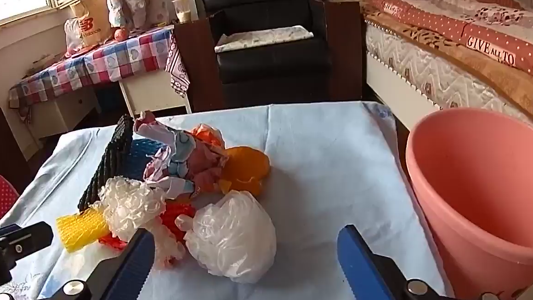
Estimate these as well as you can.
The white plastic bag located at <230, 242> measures 6.1 cm across.
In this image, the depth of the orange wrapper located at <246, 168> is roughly 26.7 cm.
